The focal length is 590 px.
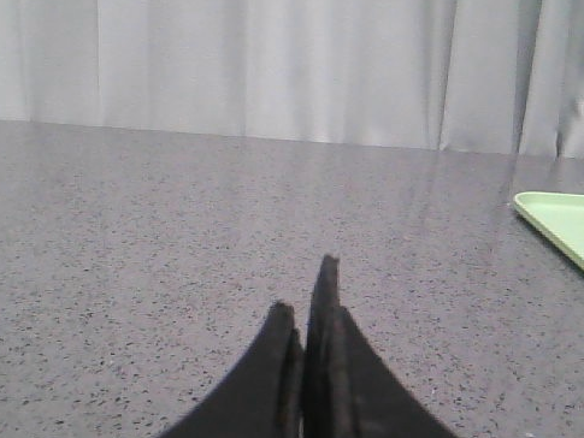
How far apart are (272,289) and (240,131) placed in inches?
17.01

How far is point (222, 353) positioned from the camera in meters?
0.297

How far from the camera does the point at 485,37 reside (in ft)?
2.374

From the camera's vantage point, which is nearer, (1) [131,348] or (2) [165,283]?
(1) [131,348]

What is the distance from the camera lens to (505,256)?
436 millimetres

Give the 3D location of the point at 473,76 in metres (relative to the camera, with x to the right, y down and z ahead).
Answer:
(0.231, -0.181, 0.741)

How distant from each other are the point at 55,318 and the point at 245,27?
49.4 cm

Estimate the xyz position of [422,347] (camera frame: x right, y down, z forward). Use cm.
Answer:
(6.9, 6.8, 31.2)

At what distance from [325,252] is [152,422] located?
0.206 meters

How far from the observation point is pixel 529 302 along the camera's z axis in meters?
0.369

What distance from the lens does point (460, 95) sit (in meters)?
0.750

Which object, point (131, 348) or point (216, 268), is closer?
point (131, 348)

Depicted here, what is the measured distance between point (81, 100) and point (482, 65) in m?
0.502

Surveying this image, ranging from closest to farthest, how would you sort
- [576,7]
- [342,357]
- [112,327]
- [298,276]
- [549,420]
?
[342,357] < [549,420] < [112,327] < [298,276] < [576,7]

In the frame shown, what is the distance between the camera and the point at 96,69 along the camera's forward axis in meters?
0.730

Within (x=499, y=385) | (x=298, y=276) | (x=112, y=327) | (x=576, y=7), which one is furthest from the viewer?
(x=576, y=7)

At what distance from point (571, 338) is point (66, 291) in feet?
0.948

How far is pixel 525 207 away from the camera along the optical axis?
1.679ft

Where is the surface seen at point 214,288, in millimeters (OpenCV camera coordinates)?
(-47, 42, 362)

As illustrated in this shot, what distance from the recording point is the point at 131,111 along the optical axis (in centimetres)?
75.0

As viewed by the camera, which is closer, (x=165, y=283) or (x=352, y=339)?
(x=352, y=339)

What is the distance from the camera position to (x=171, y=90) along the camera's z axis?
74.2 cm
